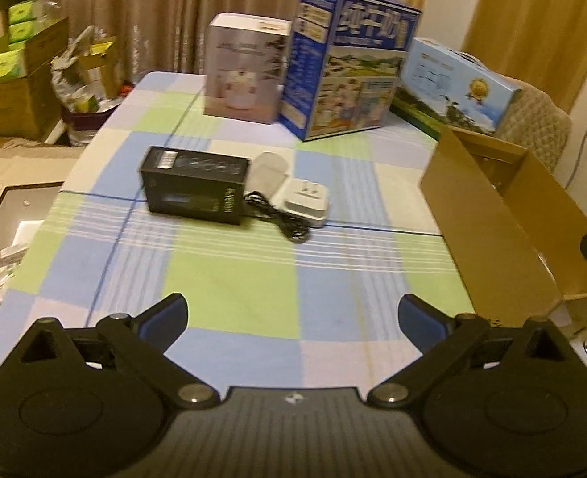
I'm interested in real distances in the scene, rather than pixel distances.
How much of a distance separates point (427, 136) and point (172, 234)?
62.2cm

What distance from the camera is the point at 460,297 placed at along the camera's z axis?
404 mm

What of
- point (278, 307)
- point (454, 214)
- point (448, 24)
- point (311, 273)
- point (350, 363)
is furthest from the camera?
point (448, 24)

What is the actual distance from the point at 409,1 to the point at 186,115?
92.5cm

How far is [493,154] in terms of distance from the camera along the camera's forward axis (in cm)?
50.7

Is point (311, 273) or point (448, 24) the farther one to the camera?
point (448, 24)

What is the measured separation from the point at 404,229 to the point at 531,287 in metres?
0.220

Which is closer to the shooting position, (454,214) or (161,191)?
(161,191)

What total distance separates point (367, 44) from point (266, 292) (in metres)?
0.439

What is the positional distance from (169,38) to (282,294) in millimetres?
1541

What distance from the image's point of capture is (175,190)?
375 millimetres

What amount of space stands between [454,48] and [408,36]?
307 millimetres

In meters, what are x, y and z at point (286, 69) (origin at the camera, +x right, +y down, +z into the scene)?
(-0.013, -0.302, 0.543)

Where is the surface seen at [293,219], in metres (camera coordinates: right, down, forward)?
(0.000, -0.026, 0.433)

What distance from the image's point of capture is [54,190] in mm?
616

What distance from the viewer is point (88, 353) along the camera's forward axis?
0.261 ft

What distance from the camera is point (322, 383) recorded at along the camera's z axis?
30.1 cm

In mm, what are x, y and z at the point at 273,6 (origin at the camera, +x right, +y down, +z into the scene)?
(-96, -1099, 1300)

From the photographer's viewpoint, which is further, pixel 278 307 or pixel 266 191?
pixel 266 191

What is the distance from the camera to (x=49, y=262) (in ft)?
1.041

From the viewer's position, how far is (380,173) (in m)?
0.569

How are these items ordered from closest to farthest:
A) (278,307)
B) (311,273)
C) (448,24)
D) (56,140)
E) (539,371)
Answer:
1. (539,371)
2. (278,307)
3. (311,273)
4. (448,24)
5. (56,140)

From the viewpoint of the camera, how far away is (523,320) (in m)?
0.297
